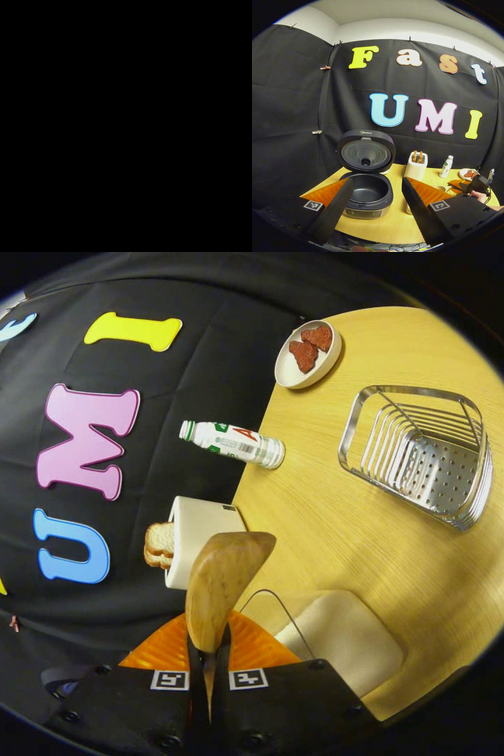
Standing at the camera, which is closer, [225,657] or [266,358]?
[225,657]

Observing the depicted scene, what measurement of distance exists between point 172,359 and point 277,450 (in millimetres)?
447

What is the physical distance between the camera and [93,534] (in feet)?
1.917

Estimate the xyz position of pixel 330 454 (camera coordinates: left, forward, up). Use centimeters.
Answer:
(-11.2, 29.3, 7.8)

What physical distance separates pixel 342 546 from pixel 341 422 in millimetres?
184

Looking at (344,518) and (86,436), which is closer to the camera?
(344,518)

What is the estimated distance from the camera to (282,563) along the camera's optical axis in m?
0.342

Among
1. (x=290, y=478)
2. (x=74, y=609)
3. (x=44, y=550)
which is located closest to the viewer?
(x=290, y=478)

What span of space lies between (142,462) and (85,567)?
1.582ft

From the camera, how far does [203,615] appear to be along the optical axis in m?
0.084

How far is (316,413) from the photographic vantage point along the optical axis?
331 millimetres

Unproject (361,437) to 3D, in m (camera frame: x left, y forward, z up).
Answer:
(-0.139, 0.241, 0.091)

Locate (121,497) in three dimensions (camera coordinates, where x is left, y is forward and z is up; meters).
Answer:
(0.384, 0.583, 0.025)

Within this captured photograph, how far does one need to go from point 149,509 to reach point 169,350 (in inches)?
21.77

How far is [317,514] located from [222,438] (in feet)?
0.658

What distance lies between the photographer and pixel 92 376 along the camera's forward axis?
41.7 centimetres

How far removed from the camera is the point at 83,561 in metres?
0.596

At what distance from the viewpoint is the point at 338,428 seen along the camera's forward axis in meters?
0.282

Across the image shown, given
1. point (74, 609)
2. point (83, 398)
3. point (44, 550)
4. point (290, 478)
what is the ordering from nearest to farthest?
point (290, 478) → point (83, 398) → point (44, 550) → point (74, 609)

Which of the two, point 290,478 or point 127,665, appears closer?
point 127,665

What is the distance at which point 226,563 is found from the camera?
0.286 ft

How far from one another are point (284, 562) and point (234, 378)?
1.846ft

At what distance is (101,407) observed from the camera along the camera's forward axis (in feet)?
1.535
